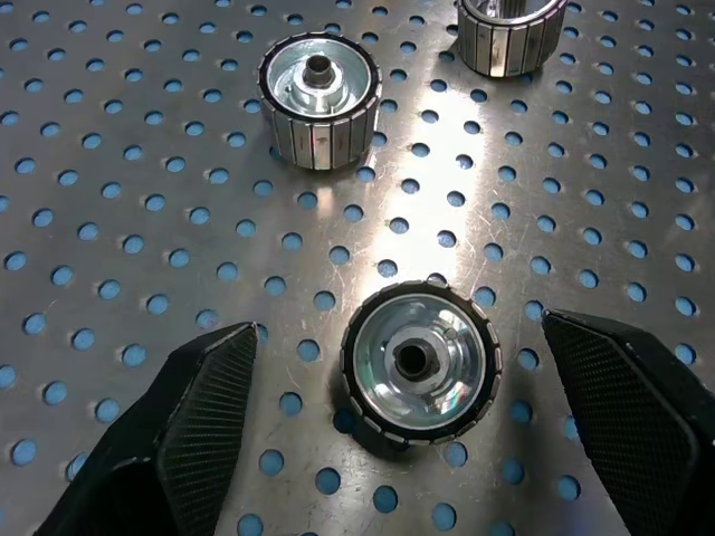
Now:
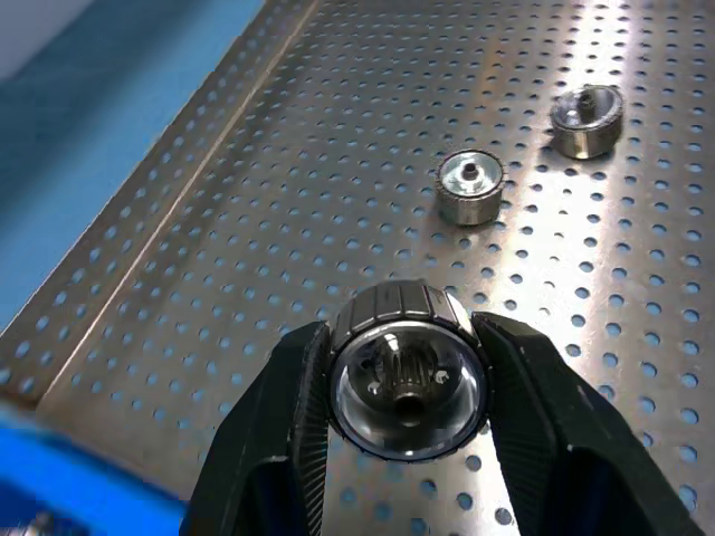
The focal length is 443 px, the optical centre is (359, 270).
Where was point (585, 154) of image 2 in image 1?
[503, 70]
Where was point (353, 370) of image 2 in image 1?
moved
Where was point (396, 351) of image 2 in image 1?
moved
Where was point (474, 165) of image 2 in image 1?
[326, 61]
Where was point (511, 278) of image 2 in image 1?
[378, 267]
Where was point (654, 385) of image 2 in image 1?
hidden
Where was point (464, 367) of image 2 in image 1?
moved
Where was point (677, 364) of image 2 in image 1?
hidden
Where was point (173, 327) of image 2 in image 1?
out of view
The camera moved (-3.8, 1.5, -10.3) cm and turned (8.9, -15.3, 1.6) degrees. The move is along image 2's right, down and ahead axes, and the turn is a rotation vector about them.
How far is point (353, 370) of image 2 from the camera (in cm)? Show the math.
Same point in image 1: it moved, so can't triangulate
Depth ≈ 9.7 cm
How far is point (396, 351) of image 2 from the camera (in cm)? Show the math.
Same point in image 1: it moved, so can't triangulate
Depth ≈ 9.4 cm
